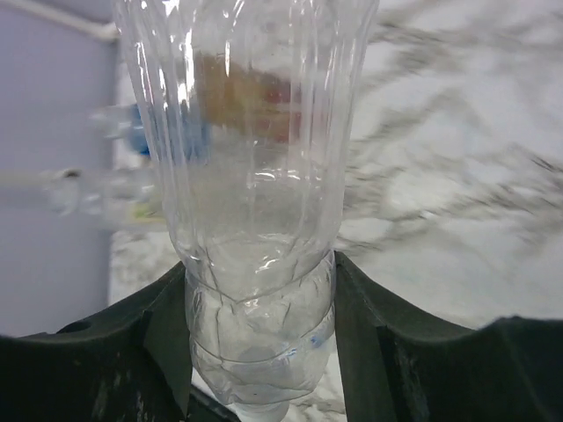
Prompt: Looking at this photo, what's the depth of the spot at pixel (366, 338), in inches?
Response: 3.1 in

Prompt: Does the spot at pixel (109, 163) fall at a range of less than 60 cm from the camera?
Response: nope

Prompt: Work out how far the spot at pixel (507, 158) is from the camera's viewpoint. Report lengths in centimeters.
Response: 28.1 cm

